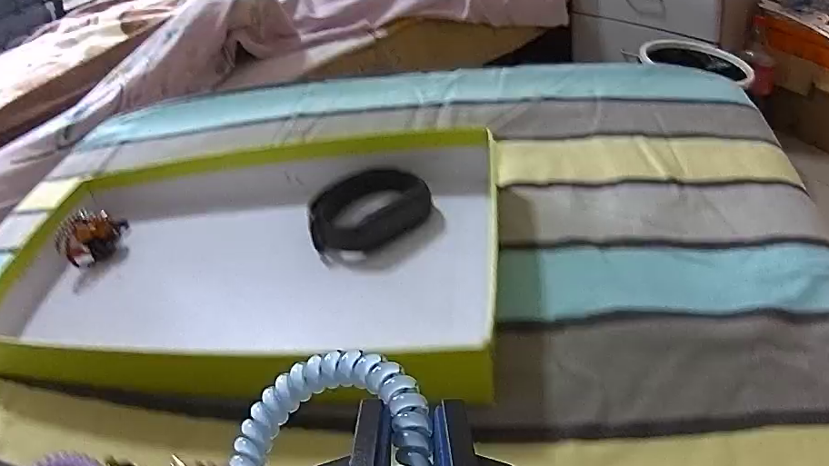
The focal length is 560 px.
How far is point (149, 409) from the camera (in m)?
0.22
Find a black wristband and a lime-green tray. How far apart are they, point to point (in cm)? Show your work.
Black wristband: pixel (407, 211), depth ≈ 27.2 cm
Lime-green tray: pixel (215, 292), depth ≈ 27.1 cm
Gap in the image plane ≈ 10.5 cm
Depth gap = 27.2 − 27.1 = 0.1 cm
Distance = √(gap in the image plane² + depth gap²) = √(10.5² + 0.1²) = 10.5 cm
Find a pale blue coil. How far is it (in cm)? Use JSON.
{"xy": [331, 371], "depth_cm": 13.8}
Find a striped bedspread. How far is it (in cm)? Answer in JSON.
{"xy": [700, 387], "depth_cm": 18.7}
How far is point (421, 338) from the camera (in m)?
0.23
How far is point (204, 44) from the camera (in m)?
0.76
